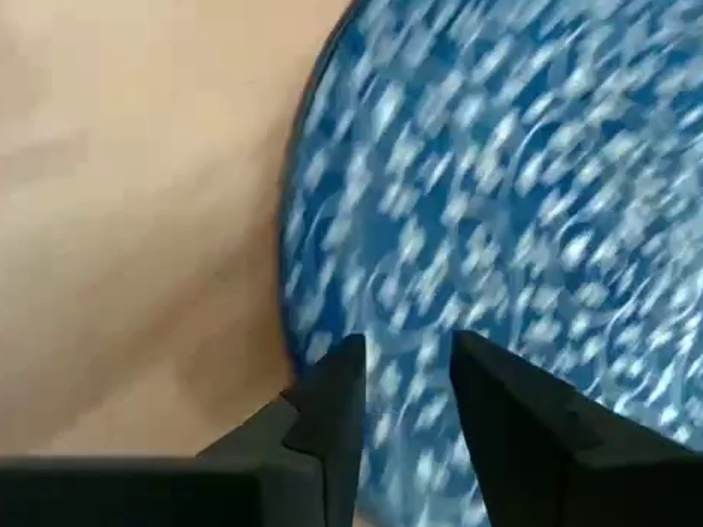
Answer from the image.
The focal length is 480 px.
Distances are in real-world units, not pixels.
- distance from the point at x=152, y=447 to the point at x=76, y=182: 7 cm
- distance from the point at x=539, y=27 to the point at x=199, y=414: 15 cm
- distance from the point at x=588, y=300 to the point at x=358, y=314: 8 cm
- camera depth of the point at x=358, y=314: 13 cm
